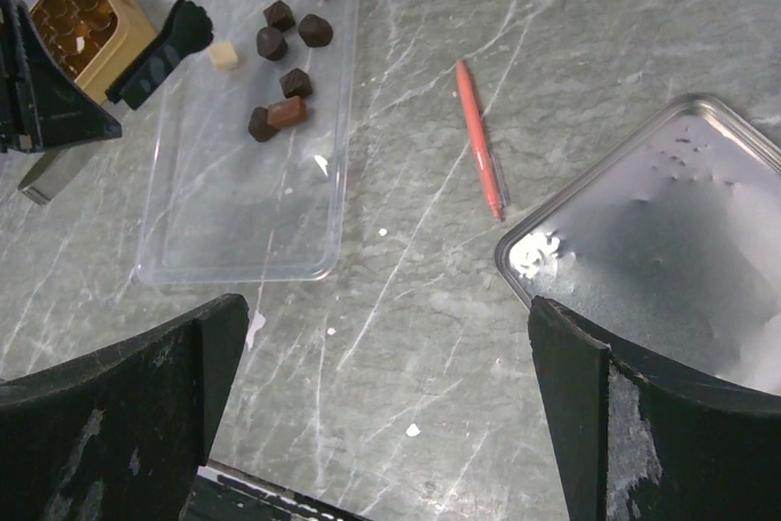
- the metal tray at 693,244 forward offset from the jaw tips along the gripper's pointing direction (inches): 5.0
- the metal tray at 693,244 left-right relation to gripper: right
